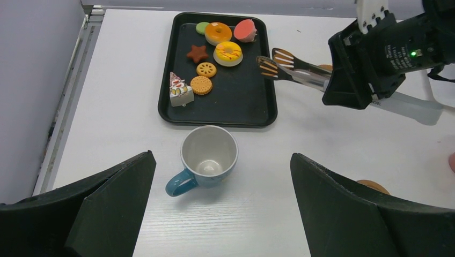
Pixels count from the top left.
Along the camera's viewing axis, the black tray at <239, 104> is 0.502 meters out.
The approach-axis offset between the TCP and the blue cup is 0.143 meters.
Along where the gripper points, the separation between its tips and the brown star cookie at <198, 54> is 0.397 meters.
